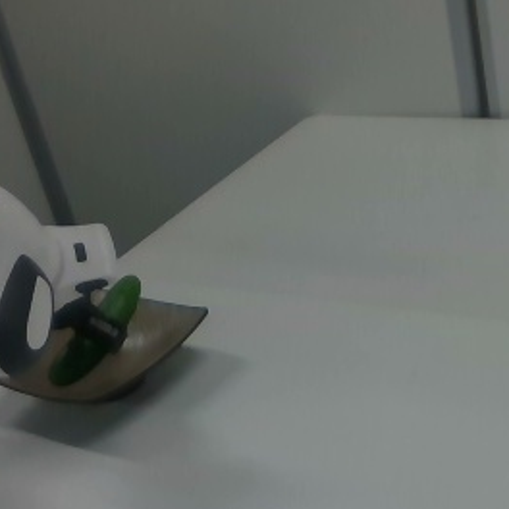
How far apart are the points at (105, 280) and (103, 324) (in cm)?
10.0
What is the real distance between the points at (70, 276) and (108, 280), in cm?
4.0
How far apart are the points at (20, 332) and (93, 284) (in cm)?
14.3
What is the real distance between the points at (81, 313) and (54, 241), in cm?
10.9
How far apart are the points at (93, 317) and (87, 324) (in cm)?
1.1
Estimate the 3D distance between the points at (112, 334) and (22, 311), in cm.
21.6
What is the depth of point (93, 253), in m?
1.205
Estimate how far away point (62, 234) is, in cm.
120.8
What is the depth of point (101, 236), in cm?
121.4
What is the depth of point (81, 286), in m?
1.203
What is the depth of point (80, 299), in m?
1.257
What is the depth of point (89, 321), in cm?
129.4
